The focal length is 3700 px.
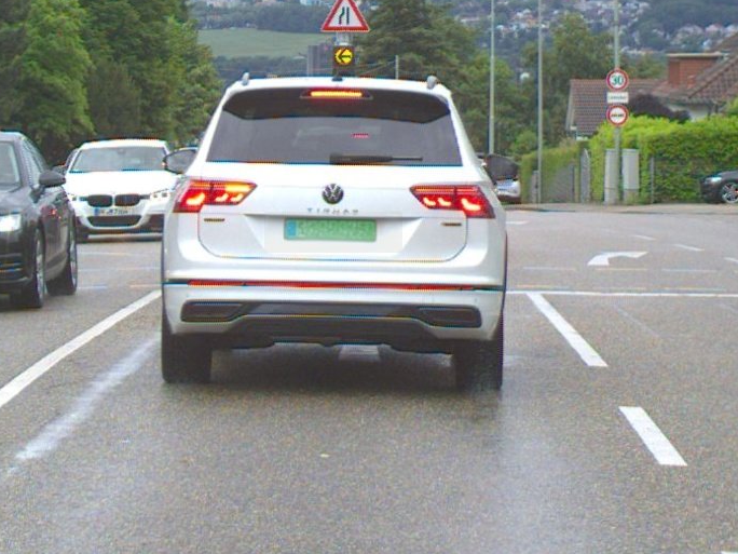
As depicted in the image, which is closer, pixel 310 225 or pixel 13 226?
pixel 310 225

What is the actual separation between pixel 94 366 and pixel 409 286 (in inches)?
122

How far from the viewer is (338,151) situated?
18722 mm

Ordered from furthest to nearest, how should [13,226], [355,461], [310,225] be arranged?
[13,226], [310,225], [355,461]

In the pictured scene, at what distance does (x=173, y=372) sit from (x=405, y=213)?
282cm

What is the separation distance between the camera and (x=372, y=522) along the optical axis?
44.4 ft

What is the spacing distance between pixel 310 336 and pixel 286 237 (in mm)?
511

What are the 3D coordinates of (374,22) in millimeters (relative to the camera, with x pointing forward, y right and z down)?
(62960, 95, -4307)

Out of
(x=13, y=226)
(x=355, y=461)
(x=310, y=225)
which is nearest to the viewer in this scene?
(x=355, y=461)

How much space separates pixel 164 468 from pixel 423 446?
1.52 metres

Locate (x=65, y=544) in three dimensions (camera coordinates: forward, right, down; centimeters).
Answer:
(1292, -106, 93)

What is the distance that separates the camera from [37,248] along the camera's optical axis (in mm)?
28571

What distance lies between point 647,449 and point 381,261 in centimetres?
276

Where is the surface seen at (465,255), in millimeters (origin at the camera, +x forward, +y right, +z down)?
(18739, 489, -109)

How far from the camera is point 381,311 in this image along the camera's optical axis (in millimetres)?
18636

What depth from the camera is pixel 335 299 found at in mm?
18568

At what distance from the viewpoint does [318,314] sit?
734 inches

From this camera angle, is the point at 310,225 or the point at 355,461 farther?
the point at 310,225

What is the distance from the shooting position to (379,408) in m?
18.4

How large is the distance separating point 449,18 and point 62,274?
3457cm

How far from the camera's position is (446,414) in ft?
60.0

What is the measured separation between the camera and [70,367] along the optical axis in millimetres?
21068
